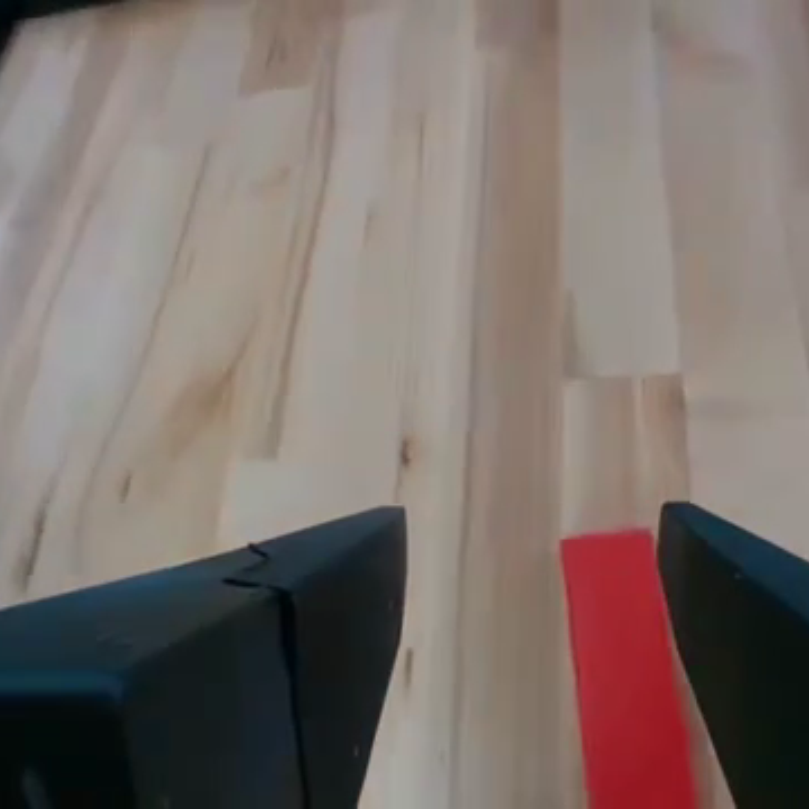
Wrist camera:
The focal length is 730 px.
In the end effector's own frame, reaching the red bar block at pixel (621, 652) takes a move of 37 mm right, 87 mm down and 83 mm forward.
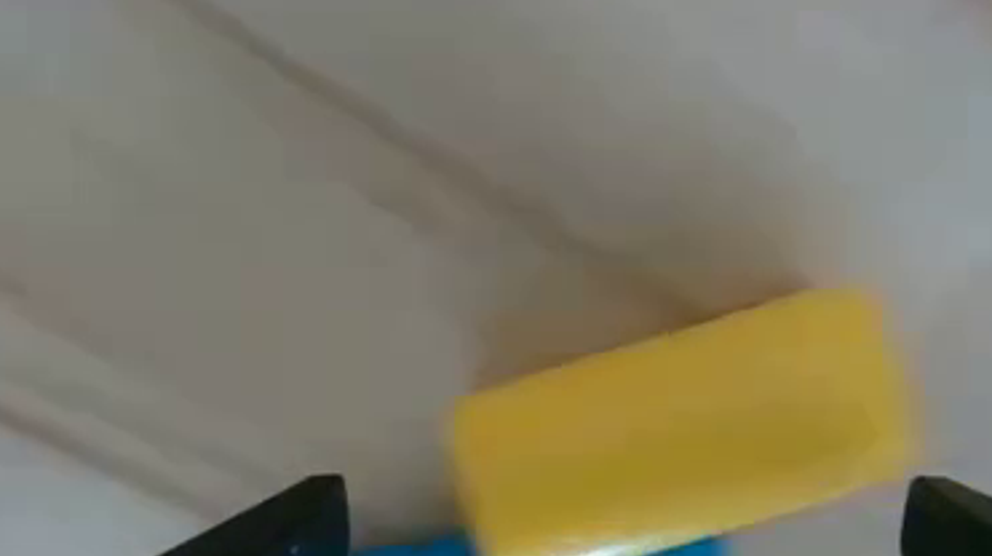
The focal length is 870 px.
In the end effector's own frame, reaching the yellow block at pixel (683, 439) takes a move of 7 mm right, 6 mm up and 10 mm forward.
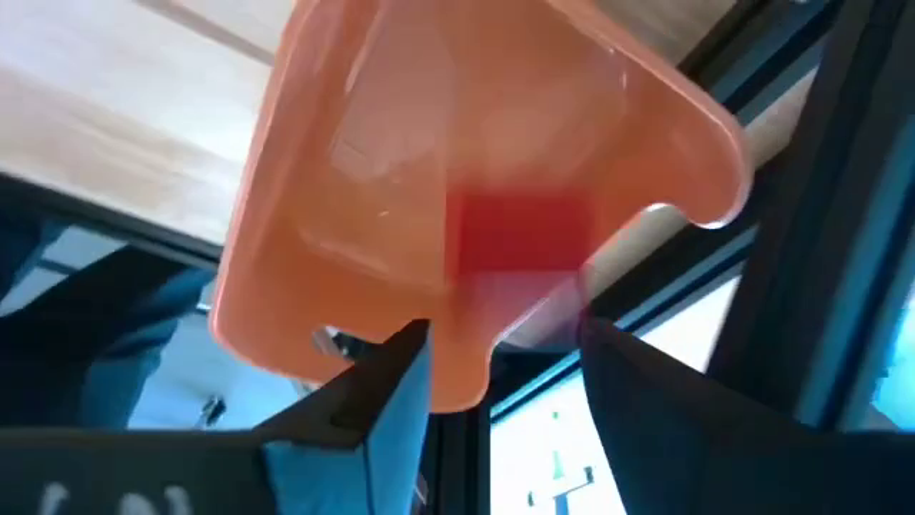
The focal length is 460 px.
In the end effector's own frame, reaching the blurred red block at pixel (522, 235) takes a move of 12 mm right, 2 mm up and 76 mm forward.
